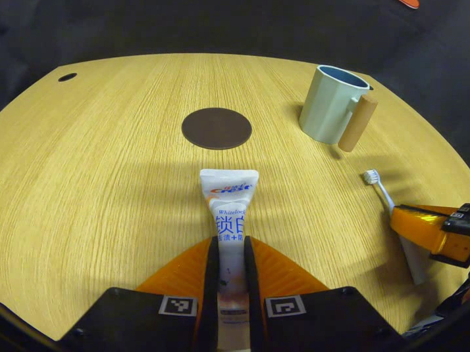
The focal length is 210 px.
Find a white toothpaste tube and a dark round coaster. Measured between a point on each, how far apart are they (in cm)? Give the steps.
White toothpaste tube: pixel (229, 199), depth ≈ 15.3 cm
Dark round coaster: pixel (216, 128), depth ≈ 27.0 cm
Gap across the image ≈ 7.7 cm
Depth gap = 27.0 - 15.3 = 11.7 cm
Straight-line distance = √(gap across the image² + depth gap²) = √(7.7² + 11.7²) = 14.0 cm
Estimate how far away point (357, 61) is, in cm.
53.5
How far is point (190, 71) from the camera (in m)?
0.406
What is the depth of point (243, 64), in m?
0.465
